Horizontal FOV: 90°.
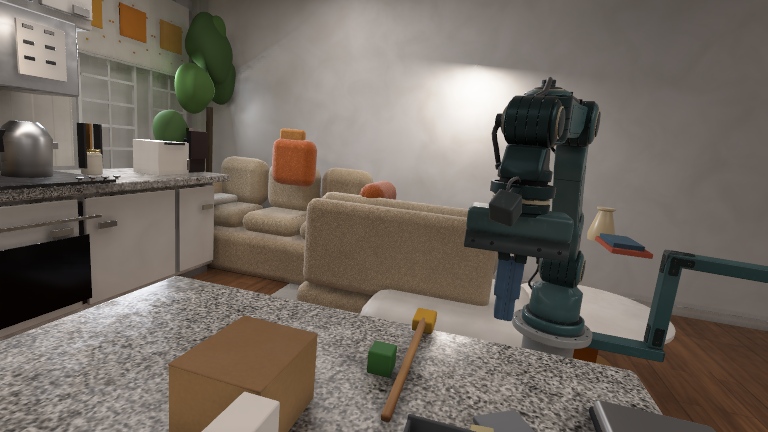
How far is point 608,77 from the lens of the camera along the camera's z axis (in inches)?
137.68

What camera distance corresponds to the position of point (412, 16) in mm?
3876

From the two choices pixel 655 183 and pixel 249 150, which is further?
pixel 249 150

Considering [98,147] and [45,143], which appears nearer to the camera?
[45,143]

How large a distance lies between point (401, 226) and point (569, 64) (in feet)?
8.424

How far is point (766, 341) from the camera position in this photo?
10.546 ft

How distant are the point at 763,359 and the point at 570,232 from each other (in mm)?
3760

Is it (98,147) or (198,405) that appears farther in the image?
(98,147)

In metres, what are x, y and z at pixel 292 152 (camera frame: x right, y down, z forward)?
(-0.847, -0.588, 3.581)

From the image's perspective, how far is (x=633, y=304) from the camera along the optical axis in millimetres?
2558

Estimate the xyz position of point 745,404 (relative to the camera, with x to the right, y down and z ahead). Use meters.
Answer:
(2.133, 1.112, 2.282)

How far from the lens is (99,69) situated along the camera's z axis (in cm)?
358.9

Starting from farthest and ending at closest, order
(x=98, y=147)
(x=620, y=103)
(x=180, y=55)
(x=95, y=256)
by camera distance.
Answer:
1. (x=180, y=55)
2. (x=620, y=103)
3. (x=98, y=147)
4. (x=95, y=256)

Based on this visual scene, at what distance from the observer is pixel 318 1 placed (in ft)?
13.485

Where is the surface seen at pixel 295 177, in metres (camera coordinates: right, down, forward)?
(-0.826, -0.359, 3.610)

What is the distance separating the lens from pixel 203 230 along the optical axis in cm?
341.0

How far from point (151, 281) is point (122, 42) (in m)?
2.302

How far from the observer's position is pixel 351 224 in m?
2.275

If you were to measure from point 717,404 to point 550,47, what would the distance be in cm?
300.3

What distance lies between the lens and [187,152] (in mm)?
3150

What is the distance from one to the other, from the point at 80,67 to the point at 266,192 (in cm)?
191.6

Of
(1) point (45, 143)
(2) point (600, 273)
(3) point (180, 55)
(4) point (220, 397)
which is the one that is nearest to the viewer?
(4) point (220, 397)

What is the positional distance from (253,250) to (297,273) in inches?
18.41
